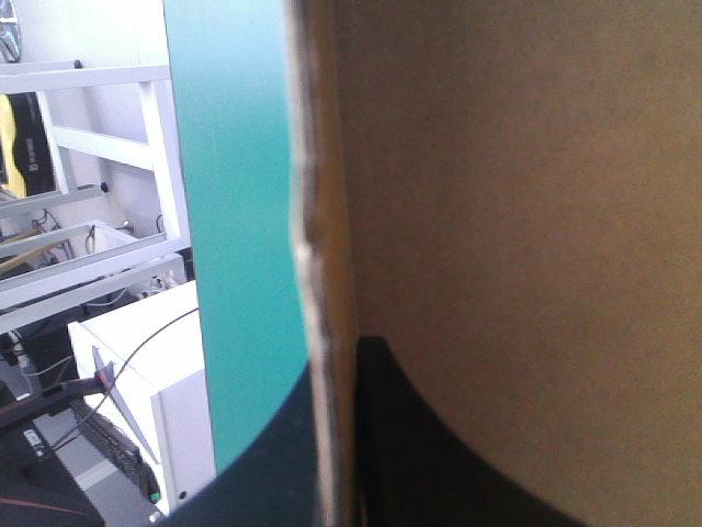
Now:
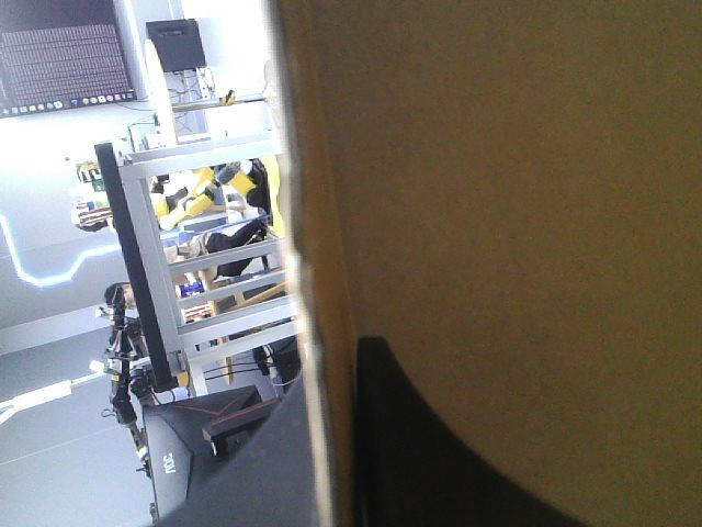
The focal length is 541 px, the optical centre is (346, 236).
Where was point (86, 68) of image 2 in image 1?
out of view
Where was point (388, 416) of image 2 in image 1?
on the gripper
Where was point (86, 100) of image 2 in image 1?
out of view
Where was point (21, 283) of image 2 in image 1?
out of view
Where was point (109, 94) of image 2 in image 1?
out of view
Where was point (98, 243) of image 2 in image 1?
out of view
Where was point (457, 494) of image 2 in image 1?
on the gripper
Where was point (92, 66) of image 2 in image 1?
out of view
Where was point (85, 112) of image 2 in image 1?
out of view
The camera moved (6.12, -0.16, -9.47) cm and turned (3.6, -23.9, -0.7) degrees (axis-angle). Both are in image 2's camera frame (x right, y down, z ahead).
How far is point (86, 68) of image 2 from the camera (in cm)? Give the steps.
Same point in image 1: out of view, so can't triangulate
Depth ≈ 374.0 cm
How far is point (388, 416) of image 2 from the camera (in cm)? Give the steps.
Same point in image 1: it moves with the camera, so can't triangulate
Depth ≈ 8.4 cm
